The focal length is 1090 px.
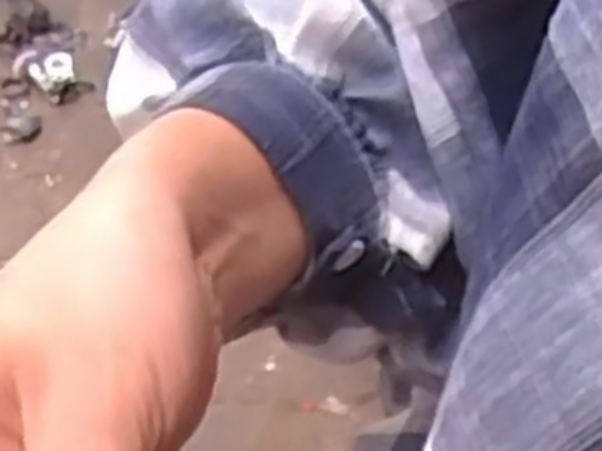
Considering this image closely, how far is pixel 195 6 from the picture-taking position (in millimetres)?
348

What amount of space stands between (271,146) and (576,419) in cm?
10.8

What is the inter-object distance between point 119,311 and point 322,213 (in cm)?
10.6

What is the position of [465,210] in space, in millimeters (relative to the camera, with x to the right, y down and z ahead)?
(50, -5, 343)

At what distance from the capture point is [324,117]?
0.328 meters

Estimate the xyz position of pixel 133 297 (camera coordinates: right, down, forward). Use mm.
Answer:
(-36, 15, 230)

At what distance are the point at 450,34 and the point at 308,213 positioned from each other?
67mm

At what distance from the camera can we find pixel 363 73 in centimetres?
34.0

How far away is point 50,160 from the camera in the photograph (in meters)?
1.042

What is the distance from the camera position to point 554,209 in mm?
266

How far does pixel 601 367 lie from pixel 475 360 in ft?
0.124

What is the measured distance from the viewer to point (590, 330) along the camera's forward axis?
10.18 inches

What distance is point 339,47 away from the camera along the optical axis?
33.7 centimetres

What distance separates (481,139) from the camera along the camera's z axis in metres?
0.339

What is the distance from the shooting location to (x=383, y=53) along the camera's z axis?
13.26 inches

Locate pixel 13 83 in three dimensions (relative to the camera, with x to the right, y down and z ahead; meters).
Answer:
(-0.291, -0.144, 1.081)

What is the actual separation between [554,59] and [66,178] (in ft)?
2.670

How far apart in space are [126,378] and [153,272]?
2.8 cm
